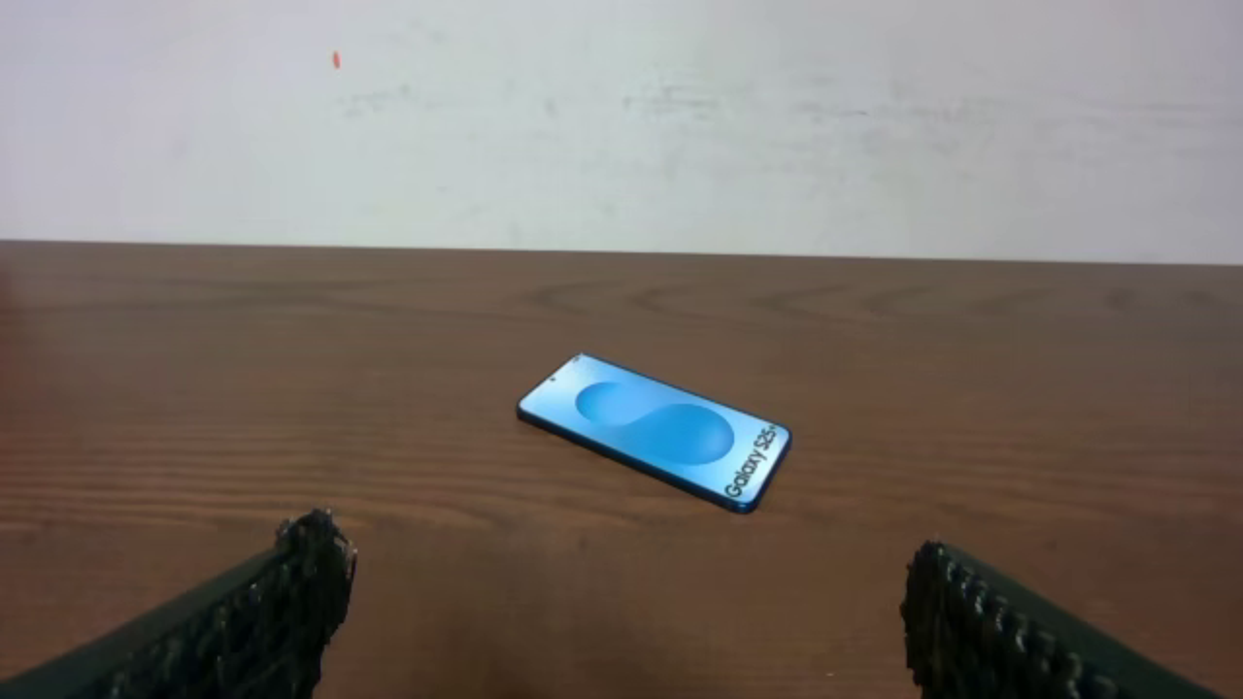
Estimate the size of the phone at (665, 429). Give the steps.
True size ≈ 15.5 cm
Edge pixels: (546, 379), (771, 474)
Size in pixels = √((771 − 546)² + (474 − 379)²) = 244 px
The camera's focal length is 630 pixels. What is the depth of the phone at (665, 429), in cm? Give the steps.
Depth = focal length × true size / size in pixels = 630 × 15.5 / 244 = 40.0 cm
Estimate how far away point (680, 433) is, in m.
0.379
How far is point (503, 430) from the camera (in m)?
0.383
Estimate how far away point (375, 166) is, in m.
0.560
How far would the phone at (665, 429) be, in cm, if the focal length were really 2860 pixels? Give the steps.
Depth = focal length × true size / size in pixels = 2860 × 15.5 / 244 = 181.7 cm
